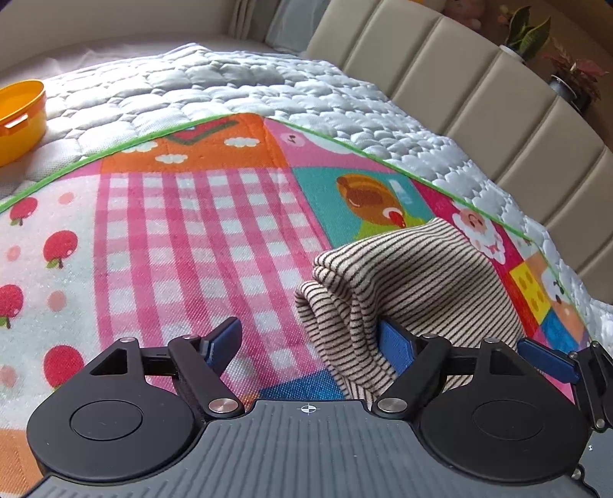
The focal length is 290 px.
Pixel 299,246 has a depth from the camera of 9.2 in.
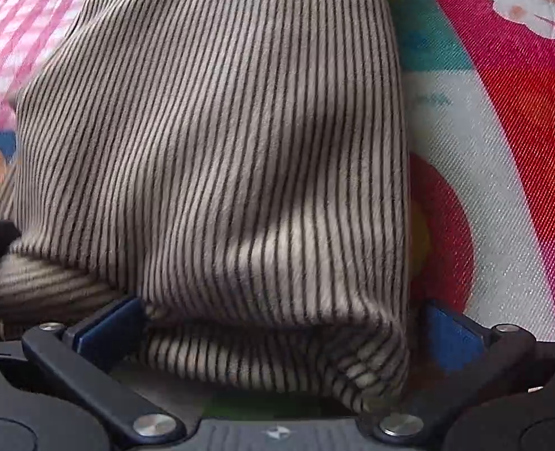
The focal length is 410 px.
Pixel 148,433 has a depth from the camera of 2.2 in.
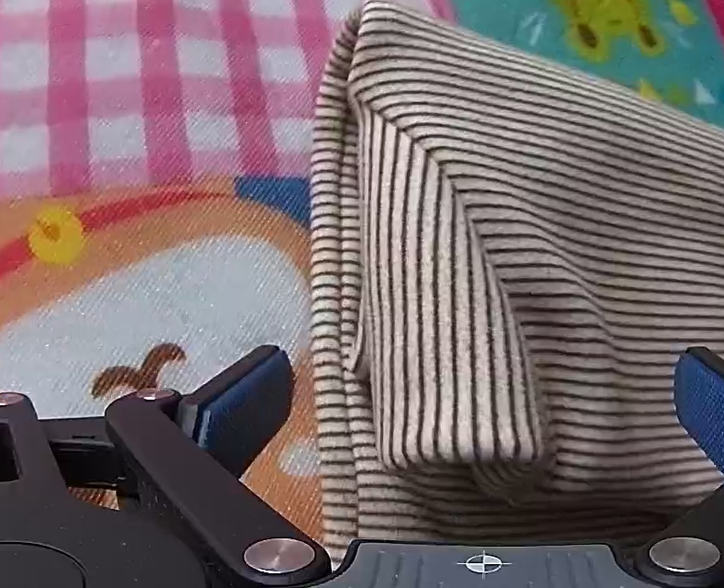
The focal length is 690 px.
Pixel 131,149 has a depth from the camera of 7.8 in.
